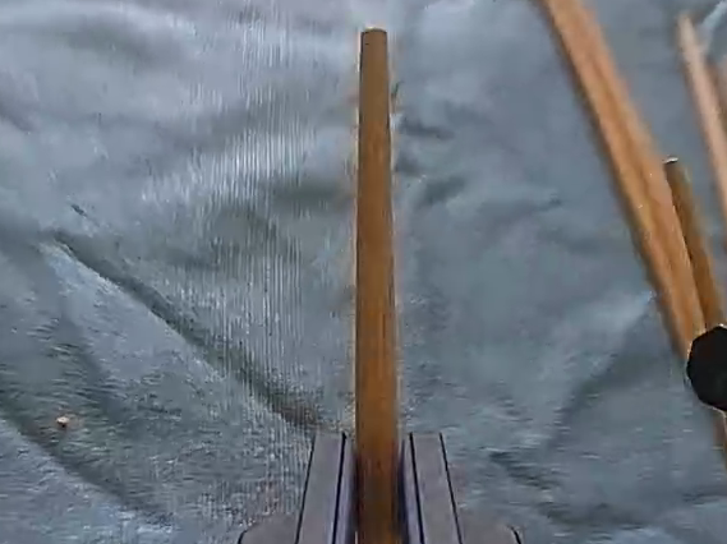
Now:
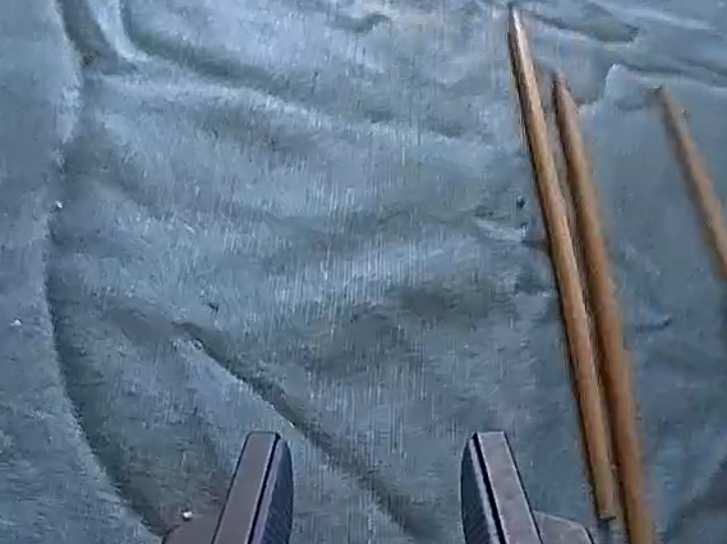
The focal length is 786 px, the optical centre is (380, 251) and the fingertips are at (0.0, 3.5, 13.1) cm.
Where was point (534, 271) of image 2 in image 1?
[412, 156]
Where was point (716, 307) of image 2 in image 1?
[608, 186]
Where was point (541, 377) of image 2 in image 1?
[424, 260]
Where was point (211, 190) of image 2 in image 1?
[77, 102]
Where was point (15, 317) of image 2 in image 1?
out of view
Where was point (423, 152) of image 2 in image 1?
[293, 50]
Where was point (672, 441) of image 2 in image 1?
[568, 319]
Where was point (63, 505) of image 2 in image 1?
out of view
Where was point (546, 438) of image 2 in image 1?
[433, 319]
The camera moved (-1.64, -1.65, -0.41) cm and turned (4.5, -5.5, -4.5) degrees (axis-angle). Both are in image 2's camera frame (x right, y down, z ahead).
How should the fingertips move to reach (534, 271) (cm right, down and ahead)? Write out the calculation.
In image 1: (412, 156)
Lens distortion: small
With the camera's turn undone = (412, 156) rotated by (-4.5, 5.5, 4.5) degrees = (493, 223)
Disparity in y = 223 - 271 = -48 px
Pixels from centre = 223 - 251 = -28 px
Depth = (focal length * move down - pixels from centre * move ahead) / disparity = (786 * (-1.65) - (-28) * (-0.41)) / (-48) = (-1296.9 - 11.48) / (-48) = -1308.38 / (-48) = 27.3 cm
Right of the camera = (x - centre x) * depth / focal length = (534 - 380) * 27.3 / 786 = 5.3 cm
Down from the camera = (y - centre y) * depth / focal length = (271 - 251) * 27.3 / 786 = 0.7 cm
From the fingertips = (right, down, depth) - fingertips = (5.3, 0.7, 27.3) - (0.0, 3.5, 13.1) = (5.3, -2.8, 14.2) cm
If I closed now, would that point be between the fingertips? no
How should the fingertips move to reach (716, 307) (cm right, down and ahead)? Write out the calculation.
In image 1: (608, 186)
Lens distortion: too large to triangulate
Estimated depth ~ 29.2 cm
Right of the camera ~ 13.4 cm
Down from the camera ~ 2.2 cm
From the fingertips = (right, down, depth) - fingertips = (13.4, 2.2, 29.2) - (0.0, 3.5, 13.1) = (13.4, -1.3, 16.1) cm
If I closed now, would that point be between the fingertips? no
